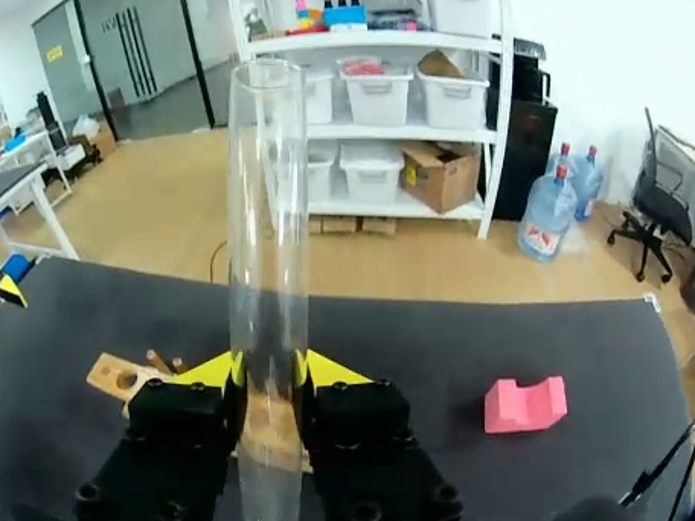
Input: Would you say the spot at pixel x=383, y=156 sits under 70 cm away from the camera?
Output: no
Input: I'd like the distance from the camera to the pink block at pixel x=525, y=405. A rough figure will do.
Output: 26 cm
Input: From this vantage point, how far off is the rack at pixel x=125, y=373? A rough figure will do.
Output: 22 cm
